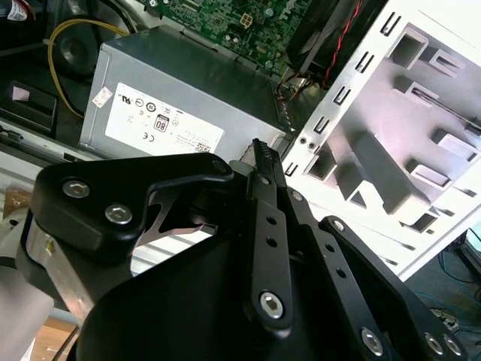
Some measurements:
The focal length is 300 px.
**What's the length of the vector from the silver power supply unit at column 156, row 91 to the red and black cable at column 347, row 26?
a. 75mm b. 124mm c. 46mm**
b

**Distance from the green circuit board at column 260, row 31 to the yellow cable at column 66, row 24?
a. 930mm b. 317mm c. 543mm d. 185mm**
d

